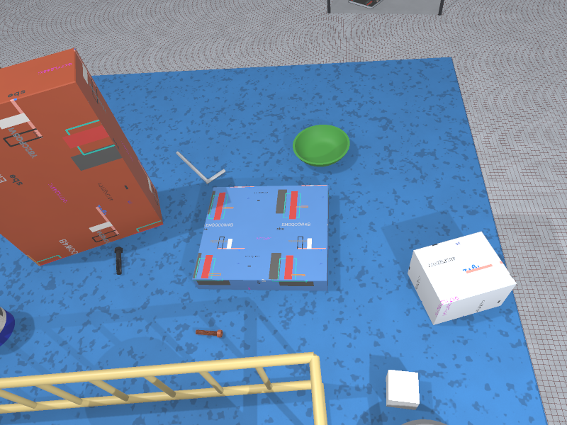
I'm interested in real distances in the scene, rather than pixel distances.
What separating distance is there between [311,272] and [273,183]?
0.526ft

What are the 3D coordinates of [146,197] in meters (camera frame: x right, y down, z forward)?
(-0.162, -0.017, 0.482)

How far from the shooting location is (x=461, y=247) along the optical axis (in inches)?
15.77

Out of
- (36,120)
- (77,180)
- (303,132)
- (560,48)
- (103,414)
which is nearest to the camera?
(36,120)

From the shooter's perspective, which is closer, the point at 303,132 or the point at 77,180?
the point at 77,180

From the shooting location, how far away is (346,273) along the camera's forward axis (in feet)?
1.489

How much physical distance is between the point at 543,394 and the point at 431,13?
175.2 cm

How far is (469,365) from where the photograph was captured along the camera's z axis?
382mm

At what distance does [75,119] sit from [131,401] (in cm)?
27.3

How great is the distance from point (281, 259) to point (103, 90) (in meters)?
0.504

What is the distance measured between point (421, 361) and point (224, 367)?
192mm

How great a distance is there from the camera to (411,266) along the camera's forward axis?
426 mm

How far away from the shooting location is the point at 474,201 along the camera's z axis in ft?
1.612

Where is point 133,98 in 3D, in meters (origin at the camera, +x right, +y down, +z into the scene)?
(-0.258, -0.195, 0.702)

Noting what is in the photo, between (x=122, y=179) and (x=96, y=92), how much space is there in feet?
0.307

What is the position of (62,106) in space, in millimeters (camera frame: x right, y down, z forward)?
(-199, -95, 367)

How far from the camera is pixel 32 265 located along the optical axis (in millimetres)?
513

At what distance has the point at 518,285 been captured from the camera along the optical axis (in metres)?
1.132

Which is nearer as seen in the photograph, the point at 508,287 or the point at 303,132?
the point at 508,287

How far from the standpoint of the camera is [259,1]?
90.59 inches

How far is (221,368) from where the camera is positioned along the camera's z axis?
321mm

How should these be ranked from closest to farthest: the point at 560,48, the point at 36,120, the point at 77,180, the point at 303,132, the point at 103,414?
the point at 36,120, the point at 103,414, the point at 77,180, the point at 303,132, the point at 560,48
